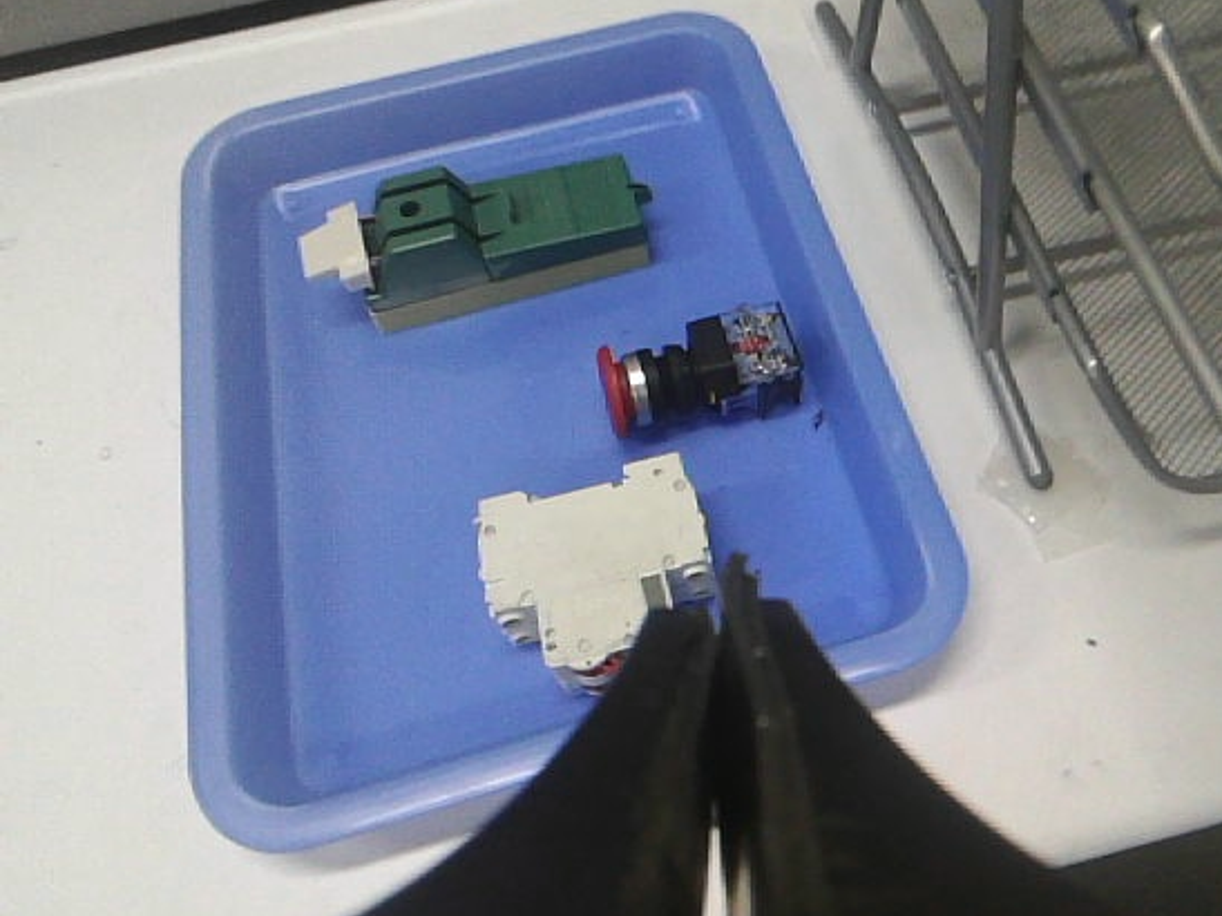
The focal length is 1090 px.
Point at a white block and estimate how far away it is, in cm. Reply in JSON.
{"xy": [595, 575], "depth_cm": 37.1}
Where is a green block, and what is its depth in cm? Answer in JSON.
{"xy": [503, 237], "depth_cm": 44.8}
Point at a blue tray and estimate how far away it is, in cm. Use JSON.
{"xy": [291, 722], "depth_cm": 38.5}
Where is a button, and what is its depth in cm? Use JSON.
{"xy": [695, 367], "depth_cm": 41.0}
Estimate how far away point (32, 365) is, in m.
0.490
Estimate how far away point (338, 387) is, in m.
0.464
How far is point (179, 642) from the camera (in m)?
0.414
